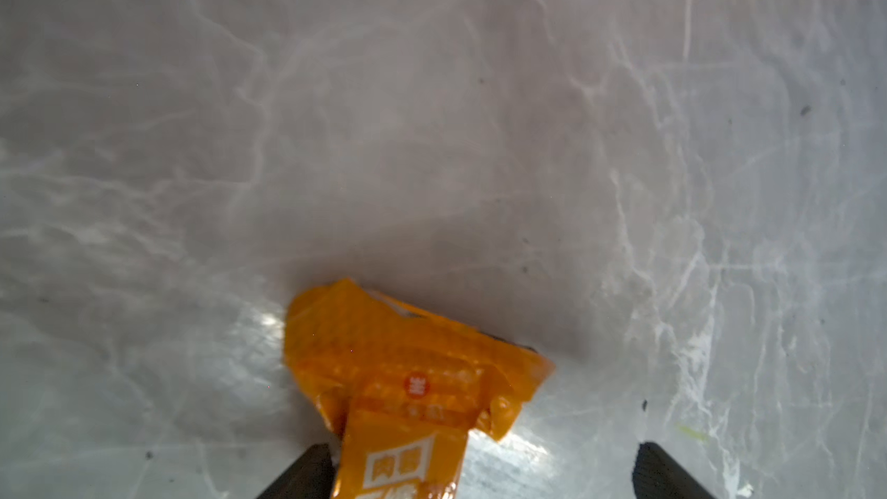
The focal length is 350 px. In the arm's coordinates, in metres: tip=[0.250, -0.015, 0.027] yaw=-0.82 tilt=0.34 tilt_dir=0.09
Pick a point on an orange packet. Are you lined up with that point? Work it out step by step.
Orange packet: pixel (397, 445)
Where the gripper would land: (469, 422)
Error right in the picture ≈ -0.021 m
Error up in the picture ≈ 0.011 m, after correcting for the viewing angle (in raw pixels, the point is below the landing spot)
Picture right, in the arm's axes = (cos(yaw), sin(yaw)) = (cos(-0.82), sin(-0.82)) = (0.682, -0.731)
Picture up, in the arm's axes = (-sin(yaw), cos(yaw)) = (0.731, 0.682)
Move = error right × picture right + error up × picture up = -0.021 × (0.682, -0.731) + 0.011 × (0.731, 0.682) = (-0.006, 0.023) m
Target = tip + move = (0.250, -0.015) + (-0.006, 0.023) = (0.244, 0.008) m
Distance to move = √((-0.006)² + 0.023²) = 0.024 m
Lined up (within 0.02 m)? 0.024 ≥ 0.02, so no
